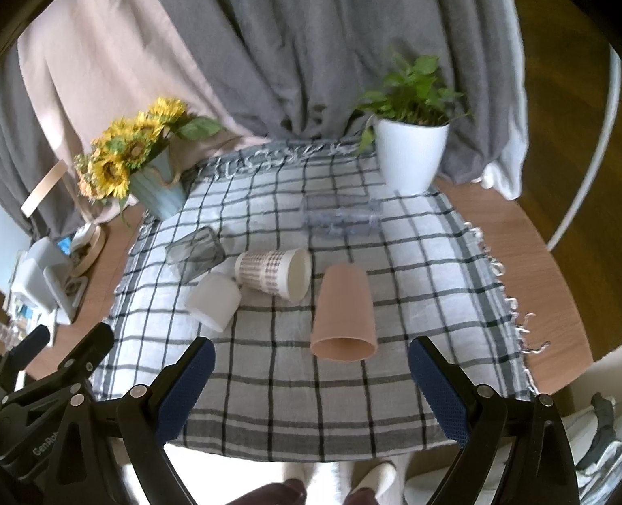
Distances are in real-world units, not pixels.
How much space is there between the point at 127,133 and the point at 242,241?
32.4cm

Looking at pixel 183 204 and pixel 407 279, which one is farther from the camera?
pixel 183 204

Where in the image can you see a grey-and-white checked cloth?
[348,399]

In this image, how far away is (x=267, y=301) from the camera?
35.1cm

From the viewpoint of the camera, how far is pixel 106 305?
39.7 centimetres

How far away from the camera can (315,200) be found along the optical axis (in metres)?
0.395

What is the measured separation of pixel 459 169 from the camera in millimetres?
451

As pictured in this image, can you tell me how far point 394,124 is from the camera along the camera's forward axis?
34.9 cm

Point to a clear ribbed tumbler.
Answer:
(340,219)

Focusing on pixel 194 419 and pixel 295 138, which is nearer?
pixel 194 419

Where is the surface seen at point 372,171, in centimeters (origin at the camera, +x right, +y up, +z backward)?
(13.4, 17.9, -52.1)

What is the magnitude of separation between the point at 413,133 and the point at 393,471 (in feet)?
3.511

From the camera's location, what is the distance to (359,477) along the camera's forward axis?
67.1cm

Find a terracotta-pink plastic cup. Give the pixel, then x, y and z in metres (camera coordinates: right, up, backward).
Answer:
(344, 310), at (0.036, -0.061, -0.257)

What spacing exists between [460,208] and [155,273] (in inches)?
23.99

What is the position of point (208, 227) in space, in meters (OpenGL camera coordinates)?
(-0.175, 0.045, -0.401)

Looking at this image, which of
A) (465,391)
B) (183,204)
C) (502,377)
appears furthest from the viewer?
(183,204)

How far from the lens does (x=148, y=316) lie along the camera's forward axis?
361mm

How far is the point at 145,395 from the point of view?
2.38 inches

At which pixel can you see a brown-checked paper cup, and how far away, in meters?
(273, 272), 0.308 meters

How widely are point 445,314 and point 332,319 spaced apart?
166mm

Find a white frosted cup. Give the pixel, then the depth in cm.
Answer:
(213, 300), 30.0 cm

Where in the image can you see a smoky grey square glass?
(194, 252)
